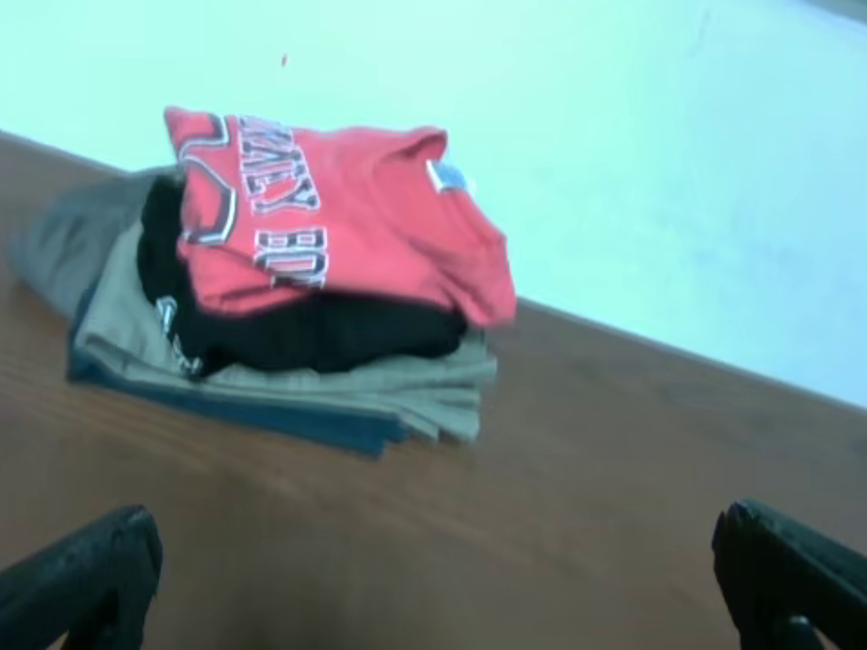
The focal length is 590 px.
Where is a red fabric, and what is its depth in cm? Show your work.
Position in the image: (316, 213)
Opposite edges: (183, 210), (490, 225)
Apparent size = √((490 - 183)² + (225 - 210)²) = 307 px
True size ≈ 21.0 cm
Distance = focal length · true size / apparent size = 590 · 21.0 / 307 = 40.4 cm
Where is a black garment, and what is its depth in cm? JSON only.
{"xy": [333, 331], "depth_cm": 38.4}
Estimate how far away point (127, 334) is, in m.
0.364
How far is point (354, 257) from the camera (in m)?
0.383
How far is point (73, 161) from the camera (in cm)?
61.8
